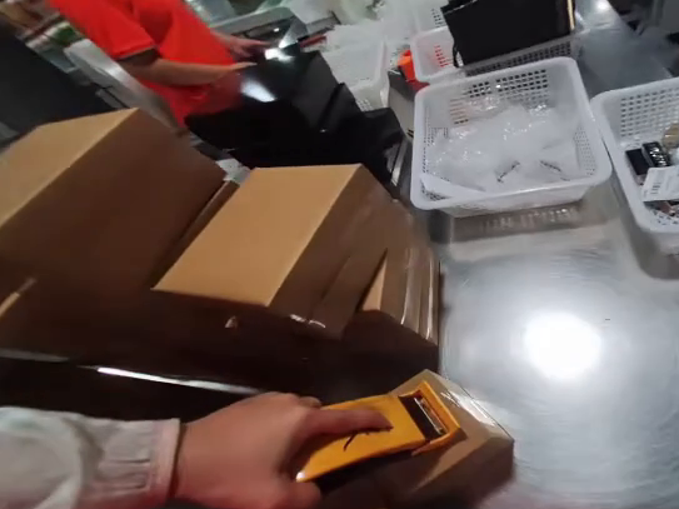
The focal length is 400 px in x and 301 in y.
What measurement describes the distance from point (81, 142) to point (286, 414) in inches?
13.32

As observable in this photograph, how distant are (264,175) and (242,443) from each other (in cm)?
33.5

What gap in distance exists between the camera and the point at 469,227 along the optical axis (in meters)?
0.711

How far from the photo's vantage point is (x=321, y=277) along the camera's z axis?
386mm

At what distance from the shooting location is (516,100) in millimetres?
722

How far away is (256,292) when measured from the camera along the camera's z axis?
13.09 inches

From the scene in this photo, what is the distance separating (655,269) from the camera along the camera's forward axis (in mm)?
480

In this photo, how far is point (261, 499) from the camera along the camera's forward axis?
9.79 inches

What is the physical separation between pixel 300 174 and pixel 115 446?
1.041 ft

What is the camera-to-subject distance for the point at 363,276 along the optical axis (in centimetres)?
41.6

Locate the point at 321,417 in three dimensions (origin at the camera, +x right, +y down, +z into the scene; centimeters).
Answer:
(-1.1, 14.7, 28.0)

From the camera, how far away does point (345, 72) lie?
4.266ft

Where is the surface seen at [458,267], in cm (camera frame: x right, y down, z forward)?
(20.2, 2.9, 65.5)

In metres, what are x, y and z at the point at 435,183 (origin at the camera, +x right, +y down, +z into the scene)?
(0.159, -0.157, 0.648)

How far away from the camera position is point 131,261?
450mm
